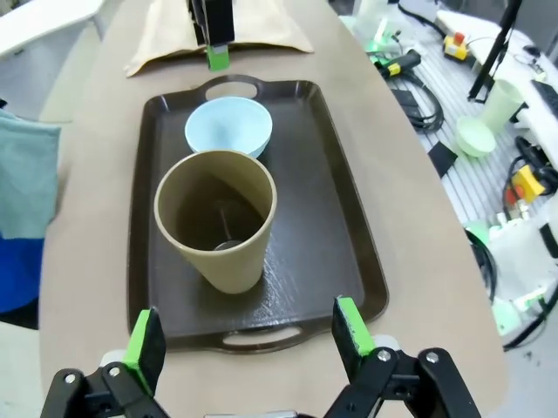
### Is the camera closer to the tan-brown cup at pixel (218, 223) than to the point at (13, 104)? (Y/N)
Y.

### Could you tell me how far apart the dark brown tray at pixel (322, 261) and the tan-brown cup at pixel (218, 223) really are? Report lengths in millimetres.
Around 129 millimetres.

### I'd like the distance from the camera to the dark brown tray at pixel (322, 261). Report lengths in millimetres.
Around 368 millimetres.

